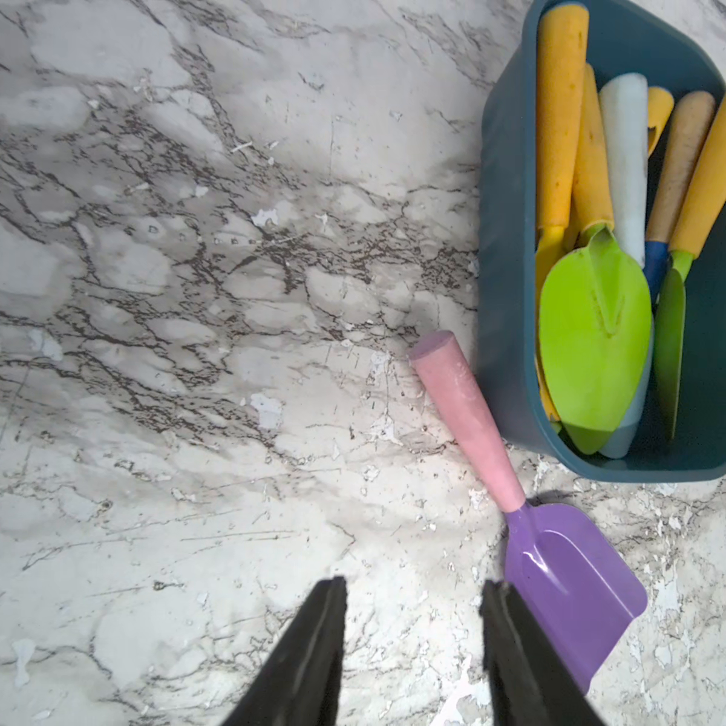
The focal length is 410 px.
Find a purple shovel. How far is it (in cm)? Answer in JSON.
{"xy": [582, 593], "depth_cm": 23.3}
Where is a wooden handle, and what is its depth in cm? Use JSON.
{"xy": [695, 107], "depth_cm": 24.9}
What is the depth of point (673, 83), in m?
0.260
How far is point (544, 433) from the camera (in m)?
0.175
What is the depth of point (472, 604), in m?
0.226
